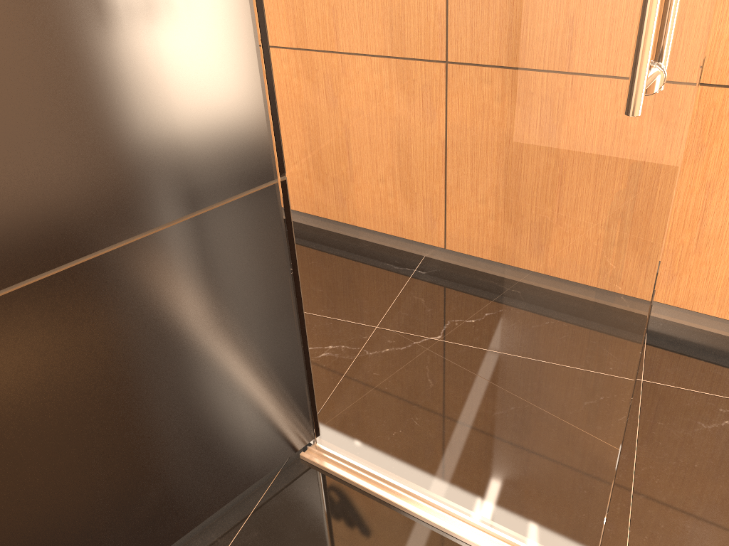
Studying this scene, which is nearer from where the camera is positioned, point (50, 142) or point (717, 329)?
point (50, 142)

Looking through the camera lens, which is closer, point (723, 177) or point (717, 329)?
point (723, 177)

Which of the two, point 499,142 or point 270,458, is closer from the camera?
point 499,142

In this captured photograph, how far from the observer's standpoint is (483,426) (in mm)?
1518

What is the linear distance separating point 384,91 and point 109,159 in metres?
0.55

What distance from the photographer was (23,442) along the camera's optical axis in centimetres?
129

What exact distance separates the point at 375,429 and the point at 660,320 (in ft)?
4.49

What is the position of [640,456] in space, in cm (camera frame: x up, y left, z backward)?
(-56, -84, -192)

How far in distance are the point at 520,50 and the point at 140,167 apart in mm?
758

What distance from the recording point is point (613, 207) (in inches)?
42.7

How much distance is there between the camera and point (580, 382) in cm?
130

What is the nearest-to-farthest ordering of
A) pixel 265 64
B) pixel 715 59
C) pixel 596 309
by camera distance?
pixel 596 309, pixel 265 64, pixel 715 59

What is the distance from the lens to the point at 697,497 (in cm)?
178

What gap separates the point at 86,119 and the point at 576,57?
0.86m

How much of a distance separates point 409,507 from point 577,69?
128 cm

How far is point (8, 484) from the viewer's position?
50.8 inches

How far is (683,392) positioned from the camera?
2.15m

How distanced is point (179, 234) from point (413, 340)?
0.59m

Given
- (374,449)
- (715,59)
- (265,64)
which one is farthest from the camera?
(715,59)

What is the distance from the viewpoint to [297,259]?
162cm

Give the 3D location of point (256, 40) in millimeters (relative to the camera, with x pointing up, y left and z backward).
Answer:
(503, 233, -1363)

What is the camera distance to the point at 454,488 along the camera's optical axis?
1693mm

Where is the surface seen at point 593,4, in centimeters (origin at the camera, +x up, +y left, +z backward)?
(41, -35, -95)
